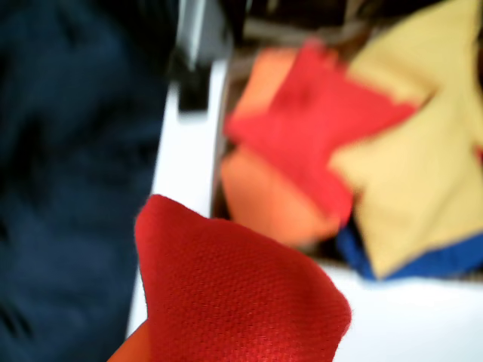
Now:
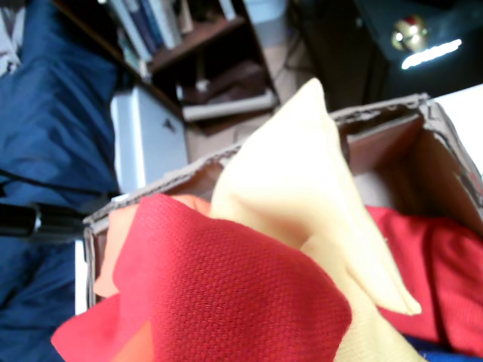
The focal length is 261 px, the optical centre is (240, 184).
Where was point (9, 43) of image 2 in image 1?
out of view
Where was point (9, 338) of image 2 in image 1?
[63, 193]
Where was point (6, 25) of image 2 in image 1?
out of view
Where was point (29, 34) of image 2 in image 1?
out of view
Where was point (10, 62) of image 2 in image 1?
out of view
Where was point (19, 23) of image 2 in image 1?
out of view
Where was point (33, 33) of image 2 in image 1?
out of view
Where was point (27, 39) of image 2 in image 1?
out of view
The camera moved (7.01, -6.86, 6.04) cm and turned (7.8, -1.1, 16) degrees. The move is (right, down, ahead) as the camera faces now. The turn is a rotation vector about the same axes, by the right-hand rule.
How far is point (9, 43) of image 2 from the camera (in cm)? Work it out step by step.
Match in image 1: out of view, so can't triangulate
Estimated depth ~ 67.3 cm
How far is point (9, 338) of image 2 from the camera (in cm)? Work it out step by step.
Match in image 1: (63, 193)
Lens distortion: too large to triangulate
Estimated depth ~ 35.3 cm
